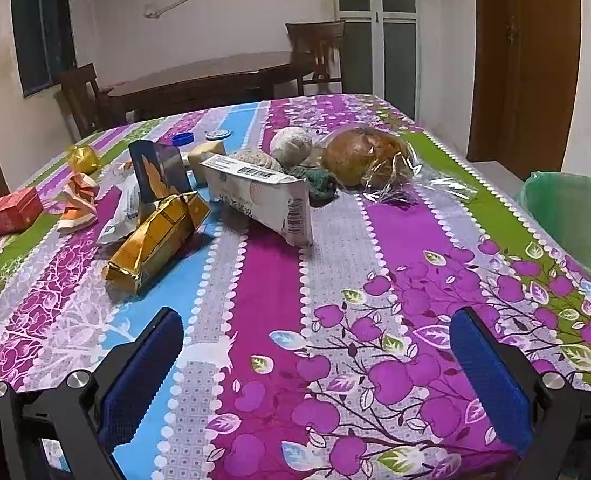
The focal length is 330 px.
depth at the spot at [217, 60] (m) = 1.873
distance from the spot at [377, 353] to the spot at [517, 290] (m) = 0.112
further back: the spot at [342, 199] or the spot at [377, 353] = spot at [342, 199]
